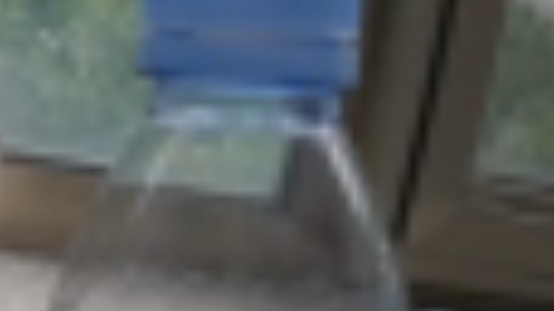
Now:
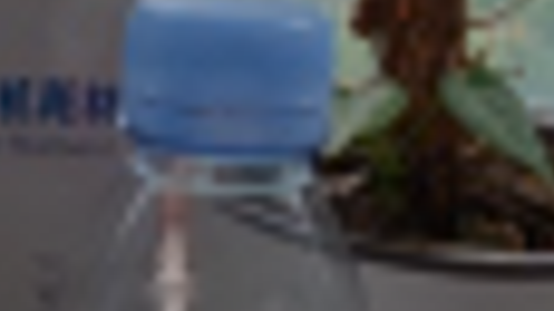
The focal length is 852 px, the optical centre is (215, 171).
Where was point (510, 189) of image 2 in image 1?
out of view
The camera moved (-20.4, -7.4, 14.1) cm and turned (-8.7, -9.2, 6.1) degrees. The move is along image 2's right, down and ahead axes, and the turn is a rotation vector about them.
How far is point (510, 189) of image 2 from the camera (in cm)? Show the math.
Match in image 1: out of view, so can't triangulate
Depth ≈ 27.2 cm
